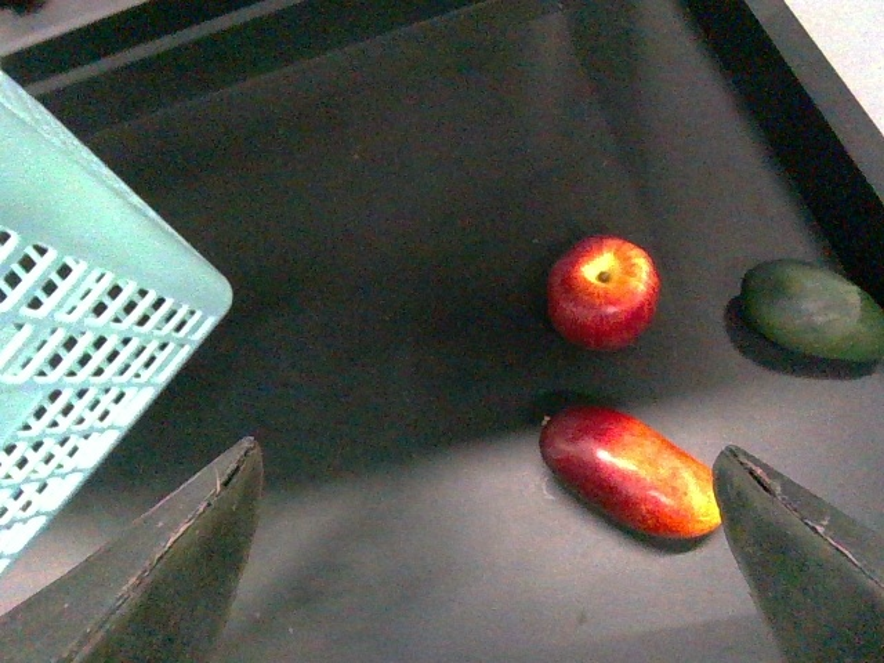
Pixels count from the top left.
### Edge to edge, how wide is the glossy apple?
77 mm

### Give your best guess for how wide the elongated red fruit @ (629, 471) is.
61 mm

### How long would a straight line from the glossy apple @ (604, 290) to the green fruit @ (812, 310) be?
134 mm

